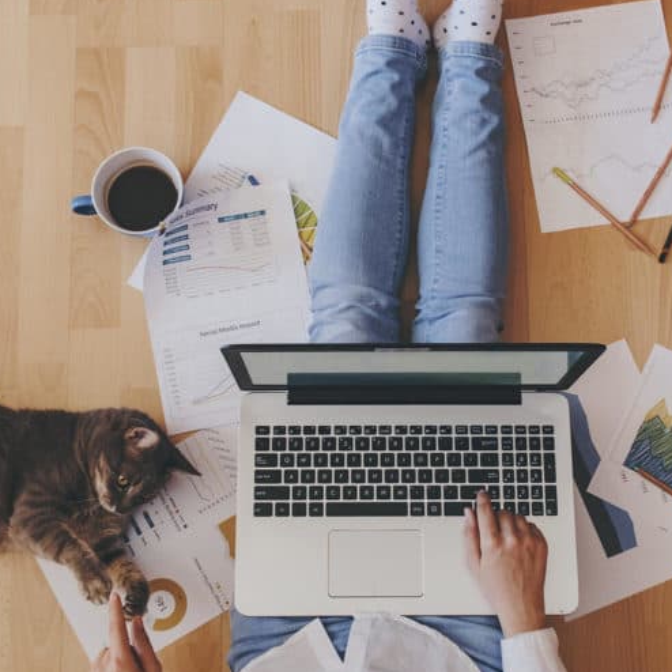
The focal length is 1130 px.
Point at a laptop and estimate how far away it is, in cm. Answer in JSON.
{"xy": [396, 471], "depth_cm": 120.5}
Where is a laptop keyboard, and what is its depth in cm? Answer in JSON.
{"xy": [400, 469], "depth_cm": 120.5}
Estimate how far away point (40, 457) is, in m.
1.336
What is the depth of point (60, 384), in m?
1.407
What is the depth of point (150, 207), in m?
1.394
